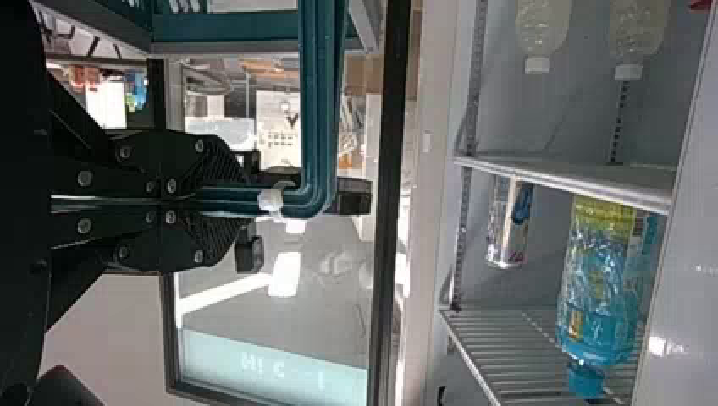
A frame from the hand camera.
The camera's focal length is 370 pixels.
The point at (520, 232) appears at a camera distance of 49.8 cm.
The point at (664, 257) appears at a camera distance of 16.8 cm.
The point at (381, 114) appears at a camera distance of 62.2 cm.
